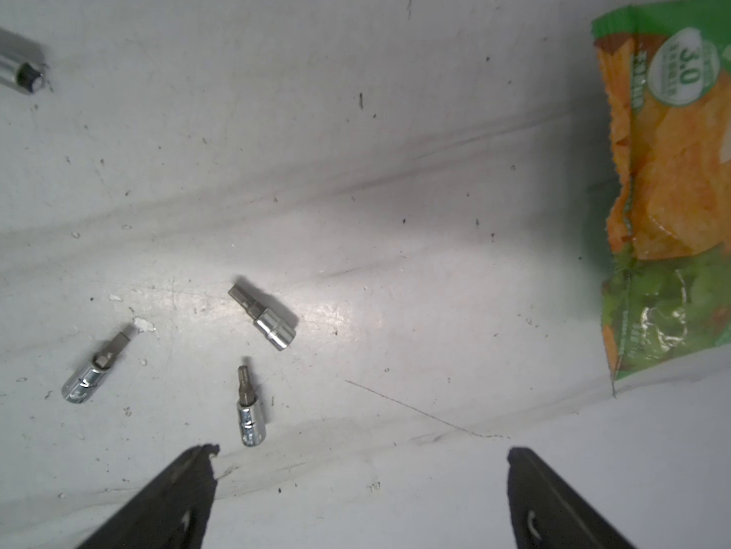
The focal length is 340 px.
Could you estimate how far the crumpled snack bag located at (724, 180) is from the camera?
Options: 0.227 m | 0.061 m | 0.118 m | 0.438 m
0.118 m
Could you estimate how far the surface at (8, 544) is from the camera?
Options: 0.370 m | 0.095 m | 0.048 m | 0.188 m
0.188 m
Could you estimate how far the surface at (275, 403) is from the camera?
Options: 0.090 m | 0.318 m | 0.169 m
0.169 m
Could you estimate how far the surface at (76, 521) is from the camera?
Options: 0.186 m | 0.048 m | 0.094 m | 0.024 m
0.186 m
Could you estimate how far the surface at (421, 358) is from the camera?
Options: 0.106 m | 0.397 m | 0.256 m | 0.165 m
0.165 m
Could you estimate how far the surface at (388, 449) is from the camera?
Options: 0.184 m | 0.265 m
0.184 m
